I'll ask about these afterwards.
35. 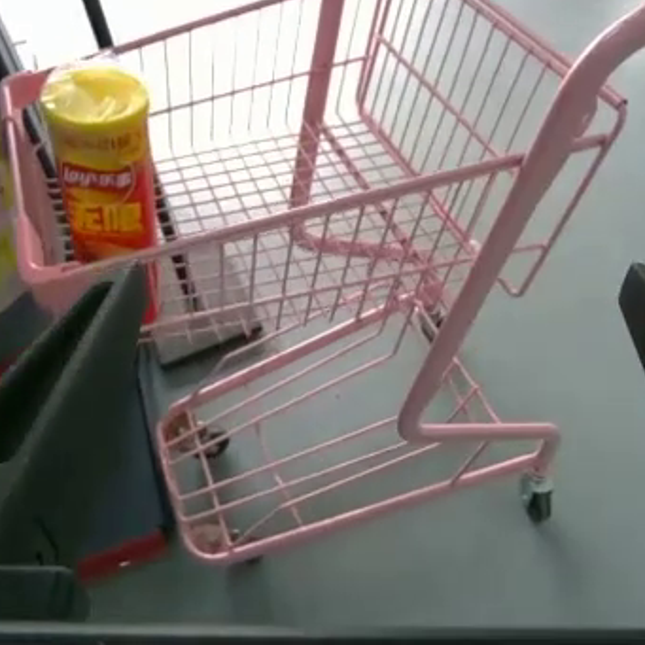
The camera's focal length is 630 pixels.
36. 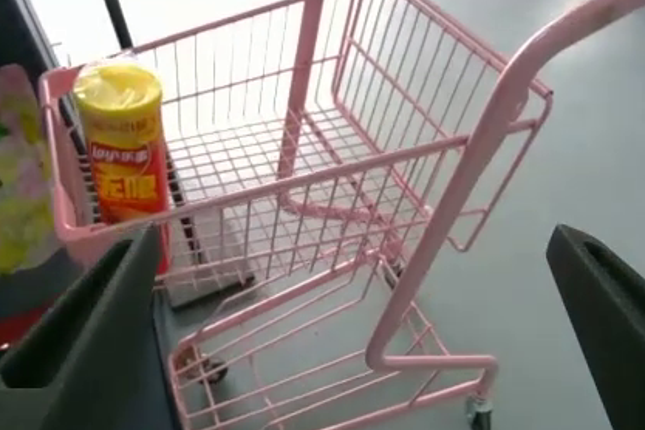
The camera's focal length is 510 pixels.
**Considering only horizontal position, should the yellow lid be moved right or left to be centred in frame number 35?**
right

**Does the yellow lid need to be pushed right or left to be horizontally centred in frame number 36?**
right

